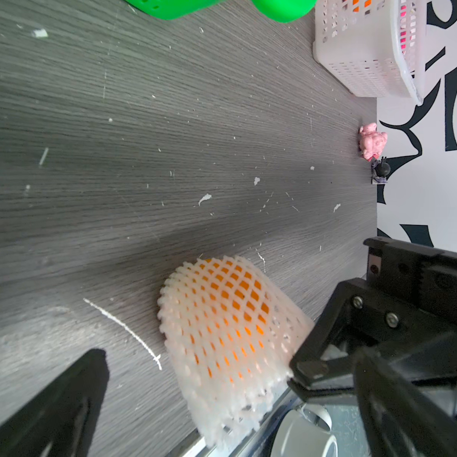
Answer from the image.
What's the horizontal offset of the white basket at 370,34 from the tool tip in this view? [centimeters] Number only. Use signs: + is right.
+17
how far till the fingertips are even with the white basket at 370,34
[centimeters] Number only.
28
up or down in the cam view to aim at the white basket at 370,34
up
